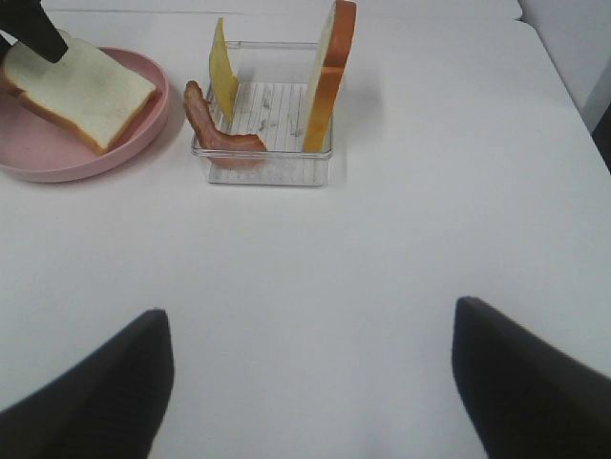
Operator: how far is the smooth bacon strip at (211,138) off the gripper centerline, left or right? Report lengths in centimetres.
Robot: 8.1 centimetres left
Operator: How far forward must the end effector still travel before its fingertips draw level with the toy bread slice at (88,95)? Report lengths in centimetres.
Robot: 39.7 centimetres
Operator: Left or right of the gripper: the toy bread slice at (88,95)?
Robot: Left
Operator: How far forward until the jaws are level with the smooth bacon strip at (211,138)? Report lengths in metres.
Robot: 0.346 metres
